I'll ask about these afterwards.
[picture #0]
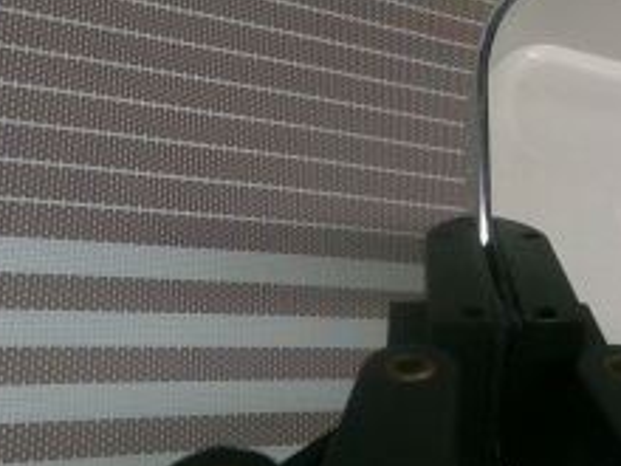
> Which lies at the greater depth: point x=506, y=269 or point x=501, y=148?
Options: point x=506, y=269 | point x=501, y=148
point x=501, y=148
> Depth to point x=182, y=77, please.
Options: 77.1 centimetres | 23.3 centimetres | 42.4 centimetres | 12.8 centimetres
23.3 centimetres
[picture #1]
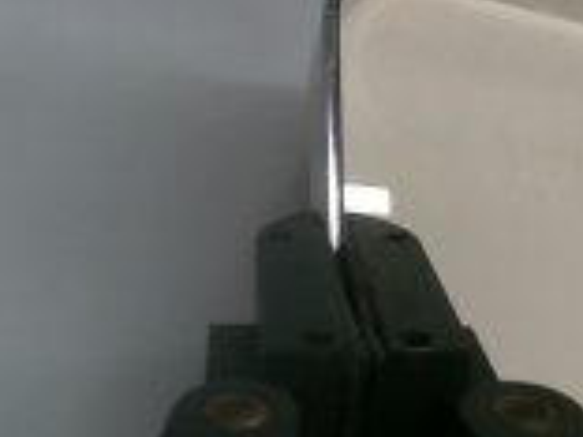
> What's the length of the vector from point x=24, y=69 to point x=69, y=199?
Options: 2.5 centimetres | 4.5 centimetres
2.5 centimetres
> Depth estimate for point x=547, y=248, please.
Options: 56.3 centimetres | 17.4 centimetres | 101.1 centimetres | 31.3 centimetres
17.4 centimetres
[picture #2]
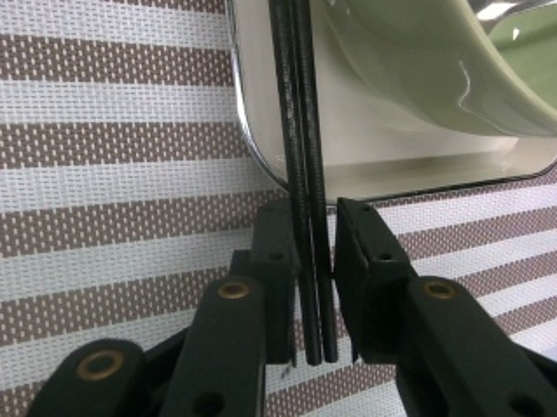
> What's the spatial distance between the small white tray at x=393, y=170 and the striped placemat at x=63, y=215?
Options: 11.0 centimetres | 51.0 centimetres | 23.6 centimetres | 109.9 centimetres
11.0 centimetres
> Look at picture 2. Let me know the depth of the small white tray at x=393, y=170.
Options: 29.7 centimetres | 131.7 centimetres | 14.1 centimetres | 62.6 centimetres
14.1 centimetres
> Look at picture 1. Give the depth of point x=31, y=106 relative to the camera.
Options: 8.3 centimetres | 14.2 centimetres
14.2 centimetres
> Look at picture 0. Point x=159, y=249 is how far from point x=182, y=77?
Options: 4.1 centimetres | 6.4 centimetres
6.4 centimetres
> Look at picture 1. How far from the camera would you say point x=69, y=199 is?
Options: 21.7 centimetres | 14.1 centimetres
14.1 centimetres
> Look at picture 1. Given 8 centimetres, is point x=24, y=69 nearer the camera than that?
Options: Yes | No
No
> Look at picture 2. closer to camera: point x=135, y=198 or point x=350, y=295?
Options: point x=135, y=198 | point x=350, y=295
point x=350, y=295
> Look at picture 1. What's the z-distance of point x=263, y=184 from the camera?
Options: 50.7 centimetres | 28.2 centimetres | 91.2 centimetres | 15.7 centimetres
15.7 centimetres
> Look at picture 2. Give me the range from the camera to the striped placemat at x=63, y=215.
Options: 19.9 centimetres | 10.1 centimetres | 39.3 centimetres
10.1 centimetres
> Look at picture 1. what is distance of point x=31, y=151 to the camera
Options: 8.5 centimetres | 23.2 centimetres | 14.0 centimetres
14.0 centimetres
